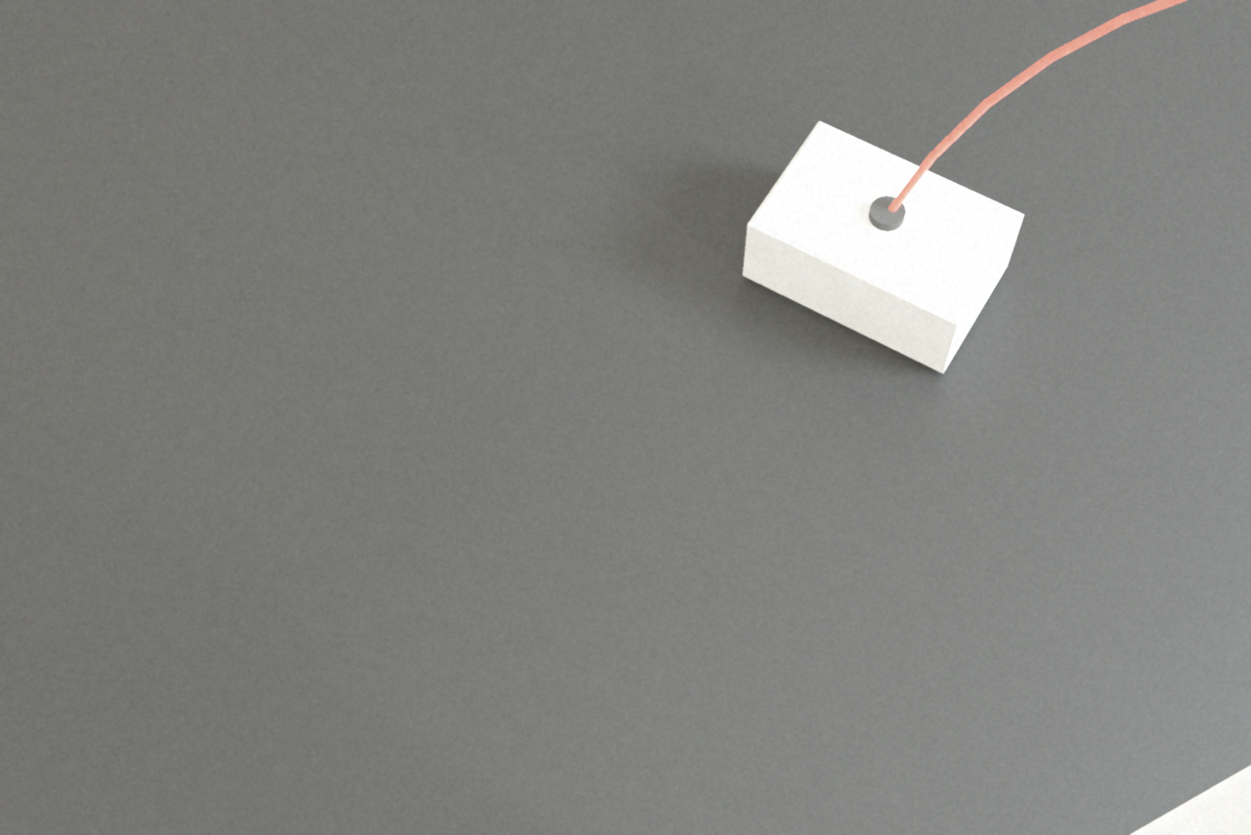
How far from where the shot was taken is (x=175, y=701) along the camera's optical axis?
27.85 inches

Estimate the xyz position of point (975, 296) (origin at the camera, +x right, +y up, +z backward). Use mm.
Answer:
(153, 53, -753)

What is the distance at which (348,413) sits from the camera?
30.43 inches

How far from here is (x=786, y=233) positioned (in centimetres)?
76.4

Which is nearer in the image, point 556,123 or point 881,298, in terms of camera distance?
point 881,298

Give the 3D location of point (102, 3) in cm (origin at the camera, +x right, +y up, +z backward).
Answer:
(-27.1, 21.5, -89.3)

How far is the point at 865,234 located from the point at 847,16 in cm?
17.4

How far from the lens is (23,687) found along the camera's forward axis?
0.711m

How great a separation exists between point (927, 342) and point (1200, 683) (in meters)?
0.185

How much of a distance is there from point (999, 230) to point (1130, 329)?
8.3cm

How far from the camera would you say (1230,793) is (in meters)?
0.245

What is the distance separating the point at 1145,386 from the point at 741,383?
0.182m

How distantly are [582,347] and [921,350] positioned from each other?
15.3 centimetres

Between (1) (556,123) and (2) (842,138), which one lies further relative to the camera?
(1) (556,123)

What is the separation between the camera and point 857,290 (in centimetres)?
76.4

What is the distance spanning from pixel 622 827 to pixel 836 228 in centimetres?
27.7

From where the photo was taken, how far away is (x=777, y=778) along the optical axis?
69.0 cm

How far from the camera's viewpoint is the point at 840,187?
77.7cm

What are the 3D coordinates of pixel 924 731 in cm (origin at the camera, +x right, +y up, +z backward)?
(12.1, -12.8, -69.9)

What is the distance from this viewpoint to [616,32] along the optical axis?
88.1 centimetres

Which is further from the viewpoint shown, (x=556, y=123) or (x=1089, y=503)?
(x=556, y=123)
